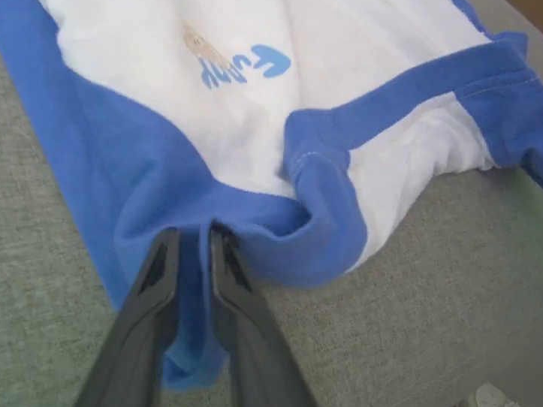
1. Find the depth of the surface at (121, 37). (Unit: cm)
That's 13.6cm.
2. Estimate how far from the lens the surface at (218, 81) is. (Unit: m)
It's about 0.161m away.
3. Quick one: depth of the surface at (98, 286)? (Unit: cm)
11.4cm, roughly.
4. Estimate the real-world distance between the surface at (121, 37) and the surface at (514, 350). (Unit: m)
The distance is about 0.238m.
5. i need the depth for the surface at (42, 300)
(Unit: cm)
The camera is 10.4cm from the surface at (42, 300).
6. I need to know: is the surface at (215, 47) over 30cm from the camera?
Nope.
